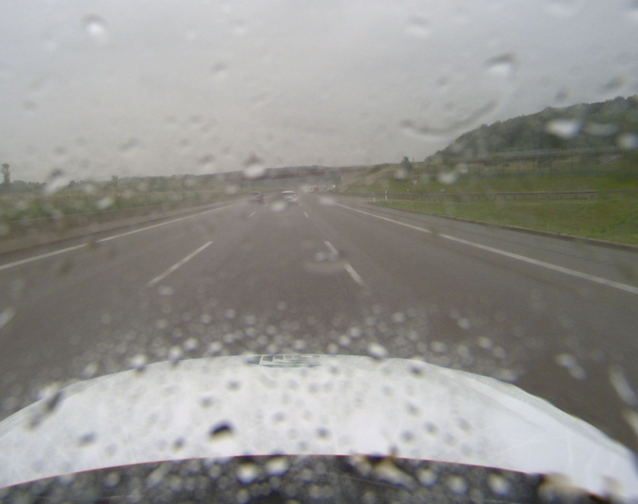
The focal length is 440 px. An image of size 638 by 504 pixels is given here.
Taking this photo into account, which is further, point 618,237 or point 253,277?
point 618,237

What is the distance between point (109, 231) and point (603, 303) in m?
16.1

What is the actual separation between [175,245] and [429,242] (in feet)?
23.7

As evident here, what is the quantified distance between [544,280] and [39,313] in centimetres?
748

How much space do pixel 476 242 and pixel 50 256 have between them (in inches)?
443

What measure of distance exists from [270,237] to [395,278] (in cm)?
715

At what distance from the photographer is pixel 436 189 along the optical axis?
6122 cm

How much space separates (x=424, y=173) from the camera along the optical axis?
61770 millimetres

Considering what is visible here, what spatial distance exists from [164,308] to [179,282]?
5.51ft

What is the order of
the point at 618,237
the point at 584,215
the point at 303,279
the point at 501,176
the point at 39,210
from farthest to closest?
1. the point at 501,176
2. the point at 584,215
3. the point at 618,237
4. the point at 39,210
5. the point at 303,279

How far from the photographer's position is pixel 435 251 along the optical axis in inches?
441

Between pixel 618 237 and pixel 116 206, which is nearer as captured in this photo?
pixel 618 237

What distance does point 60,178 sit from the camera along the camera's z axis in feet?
184

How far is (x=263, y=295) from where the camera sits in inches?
253

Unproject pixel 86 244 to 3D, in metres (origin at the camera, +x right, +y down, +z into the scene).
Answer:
(-6.96, -0.19, 12.56)

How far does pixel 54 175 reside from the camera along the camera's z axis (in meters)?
55.8

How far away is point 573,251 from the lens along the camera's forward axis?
35.8 ft

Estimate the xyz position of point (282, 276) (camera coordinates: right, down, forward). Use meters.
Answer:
(-0.68, 0.41, 7.84)

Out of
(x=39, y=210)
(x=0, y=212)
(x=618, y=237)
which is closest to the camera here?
(x=0, y=212)

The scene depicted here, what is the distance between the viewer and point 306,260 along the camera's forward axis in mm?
9477

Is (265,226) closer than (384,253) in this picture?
No

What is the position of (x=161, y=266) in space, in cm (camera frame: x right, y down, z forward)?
(-323, 29, 880)

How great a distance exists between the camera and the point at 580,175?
3833 centimetres
